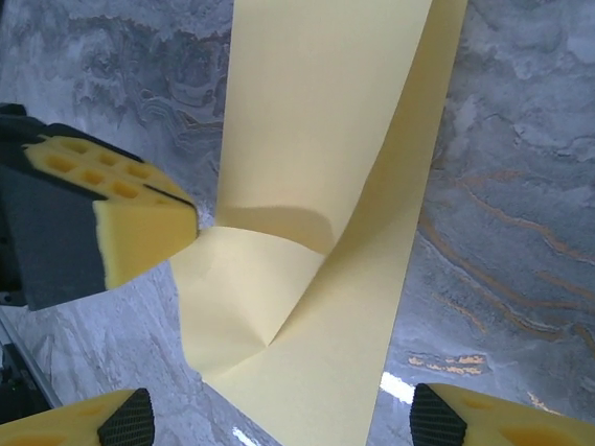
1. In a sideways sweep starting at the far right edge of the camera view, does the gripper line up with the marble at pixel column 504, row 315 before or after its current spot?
before
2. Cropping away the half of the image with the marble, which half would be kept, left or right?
left
